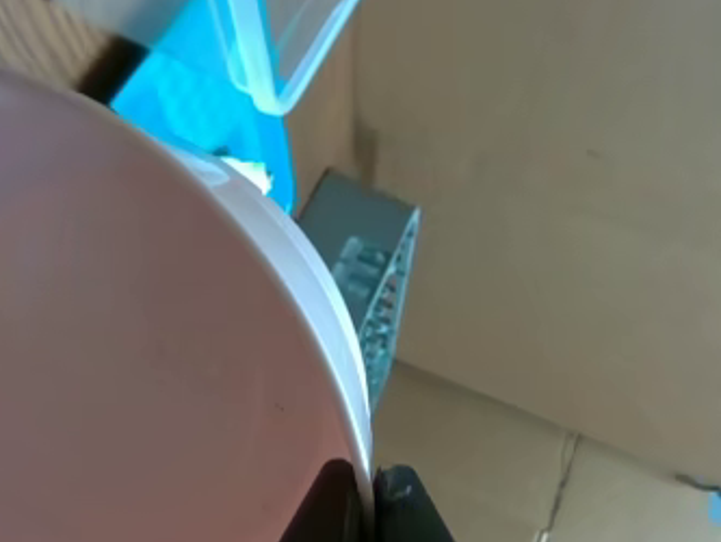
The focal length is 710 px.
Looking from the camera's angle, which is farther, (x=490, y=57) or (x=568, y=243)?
(x=568, y=243)

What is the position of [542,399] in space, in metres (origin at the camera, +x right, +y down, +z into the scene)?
(0.321, 0.227, 1.250)

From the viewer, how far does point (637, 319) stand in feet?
2.904

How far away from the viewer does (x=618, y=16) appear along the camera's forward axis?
51.8cm

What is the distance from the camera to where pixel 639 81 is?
1.844 feet

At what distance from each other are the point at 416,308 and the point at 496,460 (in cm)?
36.4

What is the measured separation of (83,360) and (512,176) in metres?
0.650

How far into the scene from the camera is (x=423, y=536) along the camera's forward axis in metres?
0.071

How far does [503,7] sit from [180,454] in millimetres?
508

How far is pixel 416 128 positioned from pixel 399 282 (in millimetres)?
222

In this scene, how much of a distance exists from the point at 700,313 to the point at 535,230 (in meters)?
0.218

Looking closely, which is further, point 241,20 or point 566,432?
point 566,432

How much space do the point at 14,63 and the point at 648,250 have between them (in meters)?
0.666

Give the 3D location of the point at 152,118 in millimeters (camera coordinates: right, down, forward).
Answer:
(-106, -78, 357)

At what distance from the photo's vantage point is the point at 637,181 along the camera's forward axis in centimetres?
66.6

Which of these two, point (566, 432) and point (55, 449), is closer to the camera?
point (55, 449)

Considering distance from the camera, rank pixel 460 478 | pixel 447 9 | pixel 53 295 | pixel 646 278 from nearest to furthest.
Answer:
pixel 53 295 < pixel 447 9 < pixel 646 278 < pixel 460 478

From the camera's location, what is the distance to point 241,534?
0.135 meters

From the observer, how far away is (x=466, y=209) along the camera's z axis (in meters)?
0.828

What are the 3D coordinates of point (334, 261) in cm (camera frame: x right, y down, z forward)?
(-2.5, -1.0, 67.9)

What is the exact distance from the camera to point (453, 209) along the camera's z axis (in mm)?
842

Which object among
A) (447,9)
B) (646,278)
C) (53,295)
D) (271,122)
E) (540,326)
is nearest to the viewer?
(53,295)

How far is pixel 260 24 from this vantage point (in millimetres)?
208
